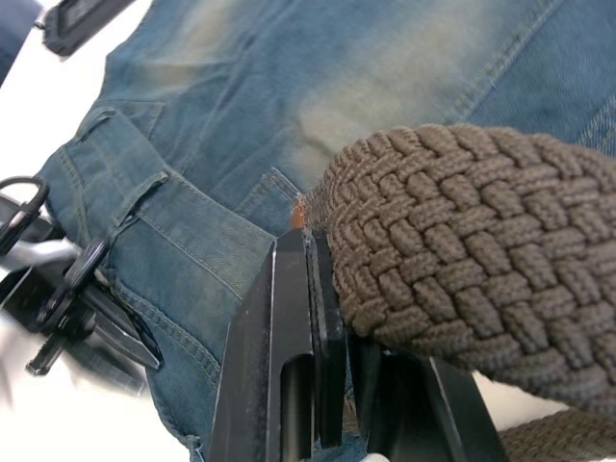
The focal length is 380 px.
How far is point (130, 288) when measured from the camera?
259mm

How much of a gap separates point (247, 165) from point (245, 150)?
1.3cm

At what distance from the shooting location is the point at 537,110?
199 millimetres

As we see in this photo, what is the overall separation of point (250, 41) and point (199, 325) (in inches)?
9.38

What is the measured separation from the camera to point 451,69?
0.755 ft

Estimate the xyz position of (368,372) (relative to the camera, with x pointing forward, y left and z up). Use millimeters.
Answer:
(64, -10, -25)

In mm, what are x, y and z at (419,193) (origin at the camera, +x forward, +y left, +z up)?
(60, -18, 5)

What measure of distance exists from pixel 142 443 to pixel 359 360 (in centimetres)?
23.0

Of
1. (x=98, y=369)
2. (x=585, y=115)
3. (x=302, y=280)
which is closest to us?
(x=302, y=280)

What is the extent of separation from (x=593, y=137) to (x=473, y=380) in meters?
0.18

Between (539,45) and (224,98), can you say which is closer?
(539,45)

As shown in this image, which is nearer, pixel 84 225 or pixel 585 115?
pixel 585 115

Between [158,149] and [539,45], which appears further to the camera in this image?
[158,149]

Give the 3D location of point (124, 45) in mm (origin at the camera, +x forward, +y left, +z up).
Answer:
(442, 214, 213)

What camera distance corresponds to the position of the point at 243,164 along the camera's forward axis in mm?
274

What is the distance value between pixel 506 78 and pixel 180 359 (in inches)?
9.87

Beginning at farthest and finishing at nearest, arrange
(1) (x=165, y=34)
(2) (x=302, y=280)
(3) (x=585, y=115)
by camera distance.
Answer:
1. (1) (x=165, y=34)
2. (3) (x=585, y=115)
3. (2) (x=302, y=280)

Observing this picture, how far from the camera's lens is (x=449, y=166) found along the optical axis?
60 millimetres

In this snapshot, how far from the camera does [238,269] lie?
9.13 inches

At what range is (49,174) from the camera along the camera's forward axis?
0.37 metres

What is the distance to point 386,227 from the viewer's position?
0.06 meters

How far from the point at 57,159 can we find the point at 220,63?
195 millimetres

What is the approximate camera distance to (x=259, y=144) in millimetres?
275
